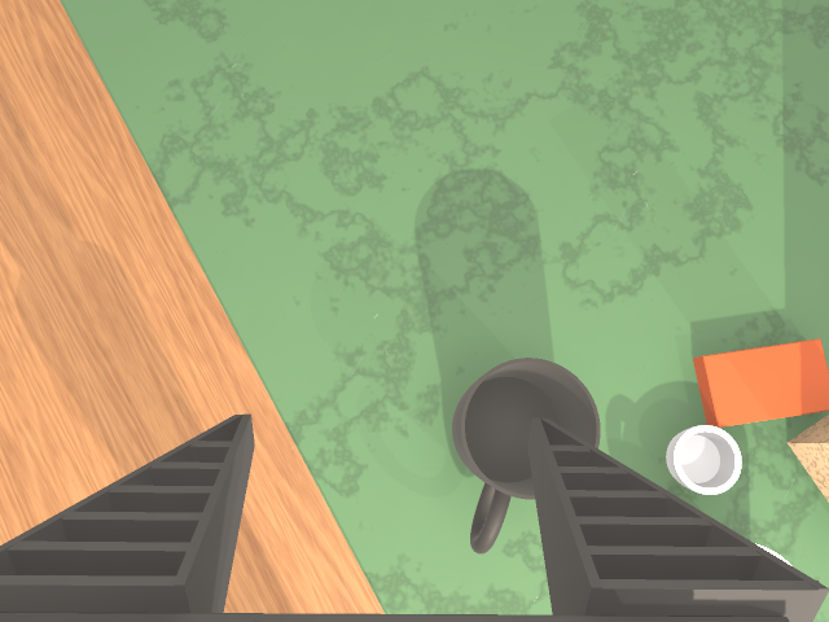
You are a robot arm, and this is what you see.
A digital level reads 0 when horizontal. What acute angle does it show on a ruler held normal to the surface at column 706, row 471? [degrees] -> 89
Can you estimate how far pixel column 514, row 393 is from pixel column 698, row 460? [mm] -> 132
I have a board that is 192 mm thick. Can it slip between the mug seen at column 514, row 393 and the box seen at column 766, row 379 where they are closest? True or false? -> false
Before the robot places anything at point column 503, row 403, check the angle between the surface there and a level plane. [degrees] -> 0
